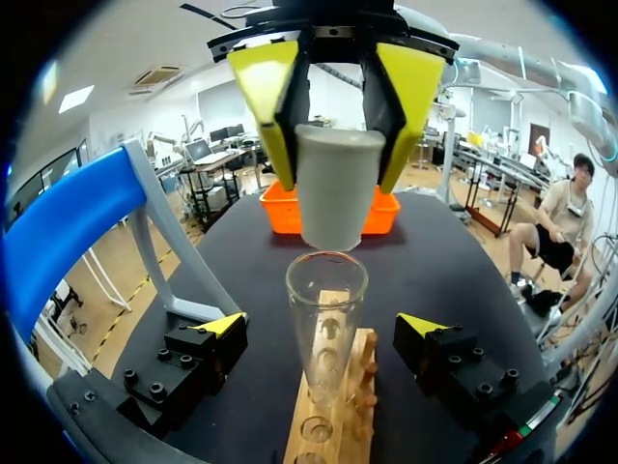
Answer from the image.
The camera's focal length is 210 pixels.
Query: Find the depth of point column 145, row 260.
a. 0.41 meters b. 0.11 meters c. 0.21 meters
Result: c
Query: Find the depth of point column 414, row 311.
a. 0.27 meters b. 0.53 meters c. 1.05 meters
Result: a
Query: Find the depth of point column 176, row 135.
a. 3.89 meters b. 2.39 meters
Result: a
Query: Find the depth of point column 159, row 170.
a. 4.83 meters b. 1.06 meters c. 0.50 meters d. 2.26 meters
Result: d
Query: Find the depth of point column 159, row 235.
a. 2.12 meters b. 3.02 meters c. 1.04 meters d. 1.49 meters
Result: a
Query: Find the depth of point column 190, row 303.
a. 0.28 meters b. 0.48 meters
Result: a
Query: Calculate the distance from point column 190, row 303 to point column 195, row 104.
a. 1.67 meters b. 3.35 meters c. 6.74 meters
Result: c
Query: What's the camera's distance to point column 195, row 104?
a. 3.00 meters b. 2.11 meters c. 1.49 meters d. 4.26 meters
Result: d
